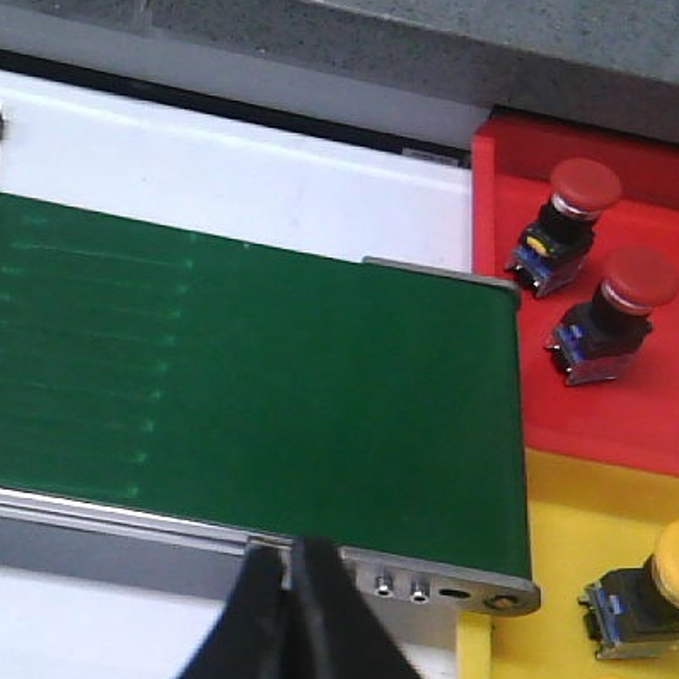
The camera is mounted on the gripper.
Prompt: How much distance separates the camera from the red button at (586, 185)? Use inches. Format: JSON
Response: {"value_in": 17.5}

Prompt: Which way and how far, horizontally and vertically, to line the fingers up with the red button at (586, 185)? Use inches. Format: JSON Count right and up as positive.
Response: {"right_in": 6.0, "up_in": 0.4}

